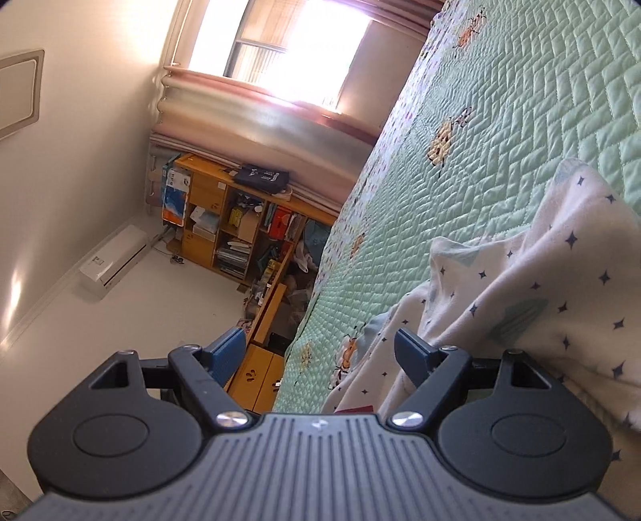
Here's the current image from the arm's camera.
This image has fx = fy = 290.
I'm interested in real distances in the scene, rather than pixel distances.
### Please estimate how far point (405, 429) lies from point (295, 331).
2.30 m

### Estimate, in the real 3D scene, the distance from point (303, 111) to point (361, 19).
0.94 m

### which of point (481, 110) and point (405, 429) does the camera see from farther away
point (481, 110)

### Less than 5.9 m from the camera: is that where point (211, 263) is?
yes

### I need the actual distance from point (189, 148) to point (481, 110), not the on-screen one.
2.70 m

